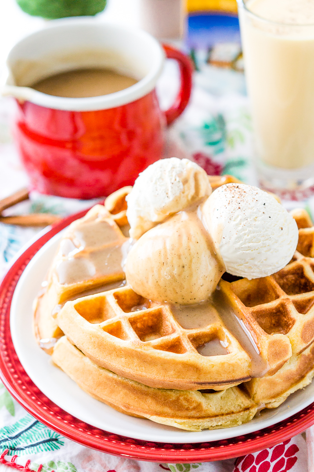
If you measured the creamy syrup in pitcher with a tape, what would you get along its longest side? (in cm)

About 7.6 cm.

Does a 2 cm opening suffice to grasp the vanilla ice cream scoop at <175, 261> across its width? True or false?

False.

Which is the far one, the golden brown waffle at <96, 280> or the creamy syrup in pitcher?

The creamy syrup in pitcher.

